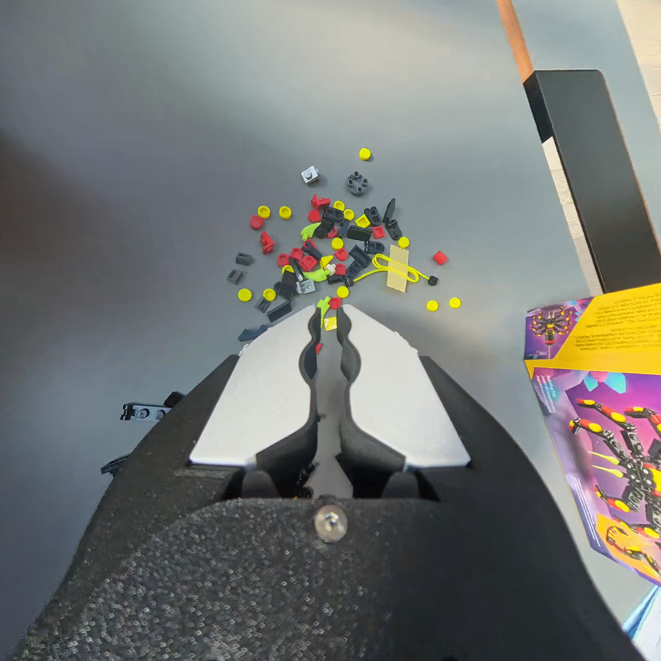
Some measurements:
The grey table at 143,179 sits 16.6 cm from the camera.
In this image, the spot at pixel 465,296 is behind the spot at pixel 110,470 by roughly 7.8 cm.
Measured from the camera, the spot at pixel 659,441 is 15.8 cm away.
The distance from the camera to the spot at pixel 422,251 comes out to 21.1 cm.
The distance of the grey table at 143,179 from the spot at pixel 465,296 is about 23.2 cm.
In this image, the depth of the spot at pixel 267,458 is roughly 6.4 cm.
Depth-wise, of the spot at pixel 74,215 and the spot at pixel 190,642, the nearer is the spot at pixel 190,642.
